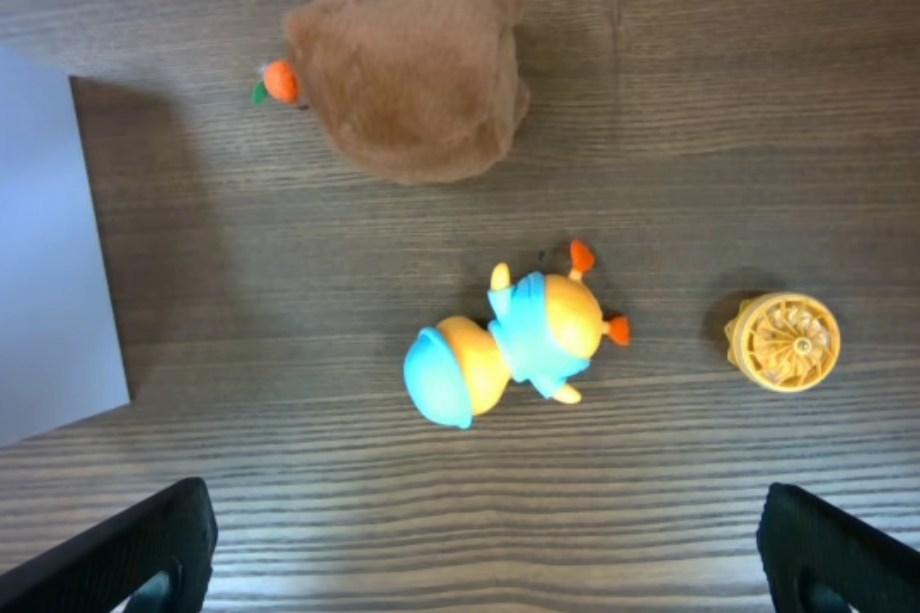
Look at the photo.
> A speaker who always confuses left and right asks for 'the left one' of the yellow toy located at (781, 331) and the brown plush toy located at (414, 91) in this picture. Which do they actually want, the brown plush toy located at (414, 91) or the yellow toy located at (781, 331)?
The yellow toy.
> From the camera's view, does putting your hand on the right side of the brown plush toy located at (414, 91) and pushing move the brown plush toy located at (414, 91) toward the yellow toy located at (781, 331)?
No.
